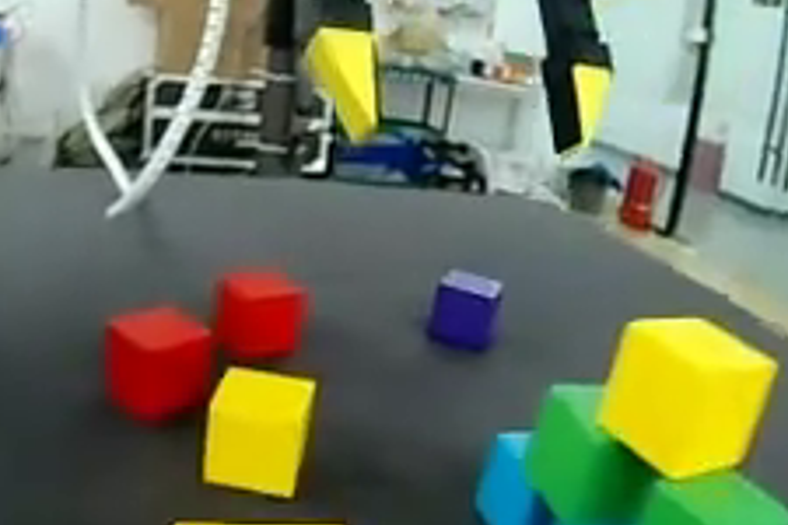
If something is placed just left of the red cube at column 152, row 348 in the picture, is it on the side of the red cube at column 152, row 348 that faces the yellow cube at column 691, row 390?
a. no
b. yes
a
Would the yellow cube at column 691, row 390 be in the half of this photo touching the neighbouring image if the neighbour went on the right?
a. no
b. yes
b
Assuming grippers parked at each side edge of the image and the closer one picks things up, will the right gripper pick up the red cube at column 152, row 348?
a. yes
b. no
b
